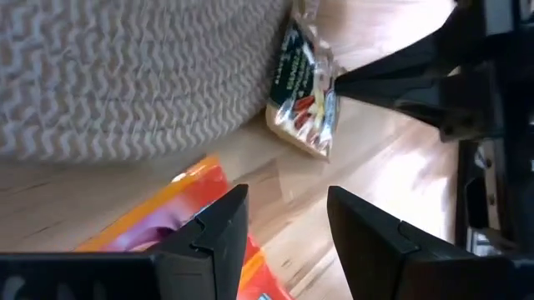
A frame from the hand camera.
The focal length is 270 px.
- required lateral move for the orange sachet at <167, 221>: Left.
